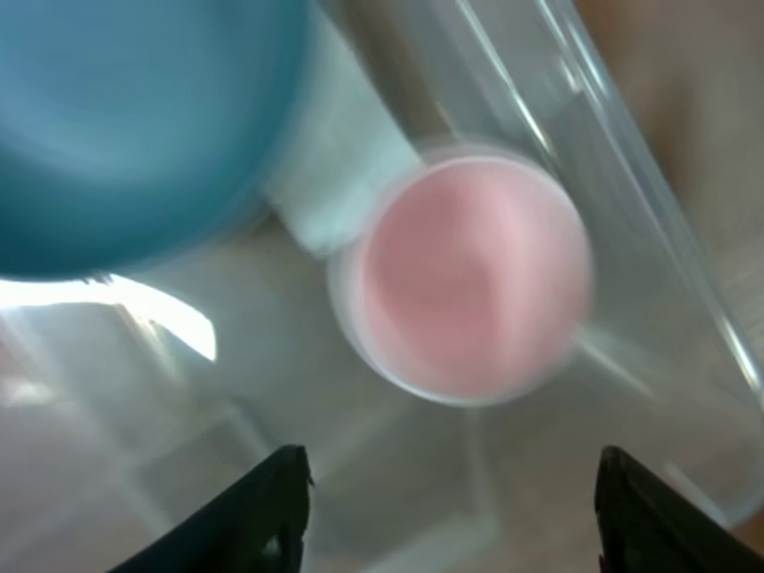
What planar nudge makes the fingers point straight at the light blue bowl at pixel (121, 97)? 0.145m left / 0.049m up.
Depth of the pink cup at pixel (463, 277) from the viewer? Around 0.149m.
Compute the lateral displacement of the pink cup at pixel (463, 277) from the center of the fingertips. 0.003m right.
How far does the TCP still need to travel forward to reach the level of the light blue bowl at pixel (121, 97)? Around 0.165m.
